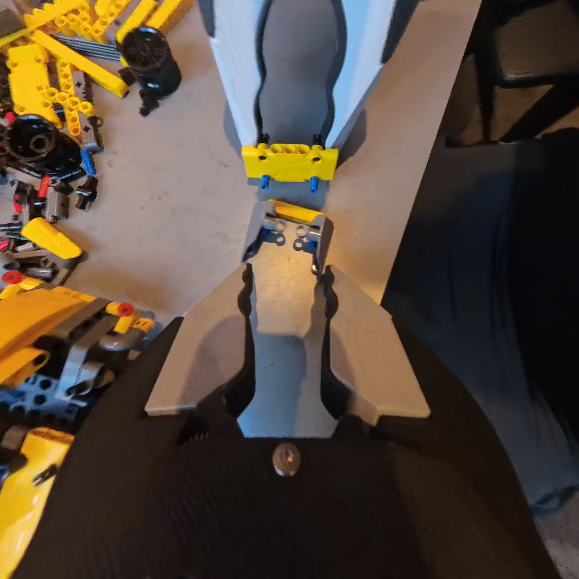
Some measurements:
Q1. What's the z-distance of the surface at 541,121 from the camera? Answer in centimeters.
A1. 35.7 centimeters, roughly.

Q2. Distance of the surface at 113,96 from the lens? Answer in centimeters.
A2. Maybe 17.2 centimeters.

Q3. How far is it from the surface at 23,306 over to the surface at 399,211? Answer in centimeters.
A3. I'd say 22.2 centimeters.

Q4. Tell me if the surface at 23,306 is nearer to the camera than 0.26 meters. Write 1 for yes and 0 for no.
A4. 1

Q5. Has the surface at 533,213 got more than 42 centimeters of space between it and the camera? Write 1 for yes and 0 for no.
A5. 0

